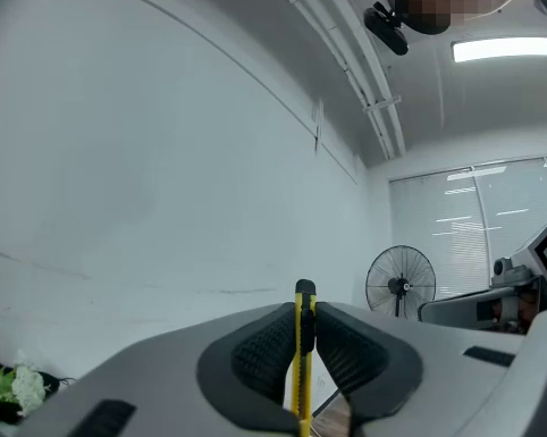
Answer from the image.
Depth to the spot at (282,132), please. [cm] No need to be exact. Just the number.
95
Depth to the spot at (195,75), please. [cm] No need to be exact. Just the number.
59
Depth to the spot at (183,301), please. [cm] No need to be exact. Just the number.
51
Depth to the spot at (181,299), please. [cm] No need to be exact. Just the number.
51
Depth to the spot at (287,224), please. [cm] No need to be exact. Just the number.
90
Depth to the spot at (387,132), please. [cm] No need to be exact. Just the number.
159
